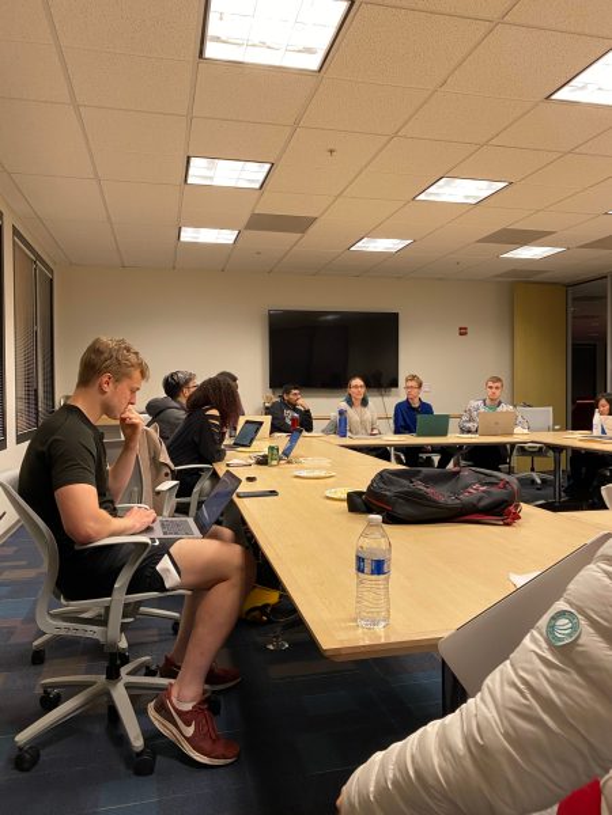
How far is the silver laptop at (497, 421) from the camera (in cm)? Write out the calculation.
Edge pixels: (477, 425), (516, 424)
Actual size ~ 36.5 cm
Size in the image = sqrt((516 - 477)**2 + (425 - 424)**2) = 39 px
Focal length ~ 600 px
Distance from the camera = focal length * actual size / size in the image = 600 * 36.5 / 39 = 561.5 cm
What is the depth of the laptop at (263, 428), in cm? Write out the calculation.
Edge pixels: (236, 428), (270, 427)
Actual size ~ 29.4 cm
Size in the image = sqrt((270 - 236)**2 + (428 - 427)**2) = 34 px
Distance from the camera = focal length * actual size / size in the image = 600 * 29.4 / 34 = 518.8 cm
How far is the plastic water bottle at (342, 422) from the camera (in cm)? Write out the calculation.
Edge pixels: (342, 408), (342, 438)
Actual size ~ 29.0 cm
Size in the image = 438 - 408 = 30 px
Distance from the camera = focal length * actual size / size in the image = 600 * 29.0 / 30 = 580.0 cm
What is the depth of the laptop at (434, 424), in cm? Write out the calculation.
Edge pixels: (416, 425), (449, 425)
Actual size ~ 31.0 cm
Size in the image = 449 - 416 = 33 px
Distance from the camera = focal length * actual size / size in the image = 600 * 31.0 / 33 = 563.6 cm
